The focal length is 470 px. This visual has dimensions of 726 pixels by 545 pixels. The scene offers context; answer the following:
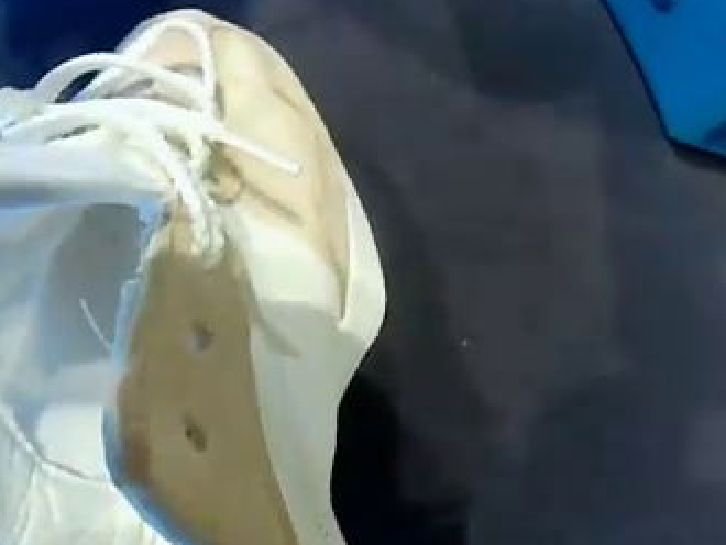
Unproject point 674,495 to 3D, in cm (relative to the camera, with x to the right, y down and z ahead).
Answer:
(19.0, 11.4, 20.5)

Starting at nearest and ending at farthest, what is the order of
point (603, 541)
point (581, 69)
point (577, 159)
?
point (603, 541) < point (577, 159) < point (581, 69)

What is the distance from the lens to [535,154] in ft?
0.807

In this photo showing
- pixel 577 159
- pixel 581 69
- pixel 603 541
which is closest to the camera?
pixel 603 541

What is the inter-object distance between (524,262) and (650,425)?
0.380 feet

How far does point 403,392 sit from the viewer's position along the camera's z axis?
20.6 cm

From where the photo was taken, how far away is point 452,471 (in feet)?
0.650

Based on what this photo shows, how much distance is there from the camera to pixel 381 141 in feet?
0.780

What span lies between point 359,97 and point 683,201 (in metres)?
0.215

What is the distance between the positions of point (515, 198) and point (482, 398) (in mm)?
106

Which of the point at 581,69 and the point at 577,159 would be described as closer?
the point at 577,159

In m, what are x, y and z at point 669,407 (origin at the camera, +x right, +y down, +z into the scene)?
(0.180, 0.064, 0.218)

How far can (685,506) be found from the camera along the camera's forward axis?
0.669 feet

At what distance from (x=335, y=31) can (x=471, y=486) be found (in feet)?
0.863

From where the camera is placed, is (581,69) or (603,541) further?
(581,69)

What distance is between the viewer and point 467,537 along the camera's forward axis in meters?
0.191

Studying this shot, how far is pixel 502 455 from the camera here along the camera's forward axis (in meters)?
0.202

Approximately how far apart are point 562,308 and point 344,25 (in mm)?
205

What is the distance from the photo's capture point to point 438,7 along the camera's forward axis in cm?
27.2

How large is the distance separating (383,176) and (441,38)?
0.370 ft

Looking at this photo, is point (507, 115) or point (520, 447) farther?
point (507, 115)

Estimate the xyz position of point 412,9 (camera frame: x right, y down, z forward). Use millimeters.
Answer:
(37, -175, 269)

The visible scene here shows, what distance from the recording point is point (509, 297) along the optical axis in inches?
8.76
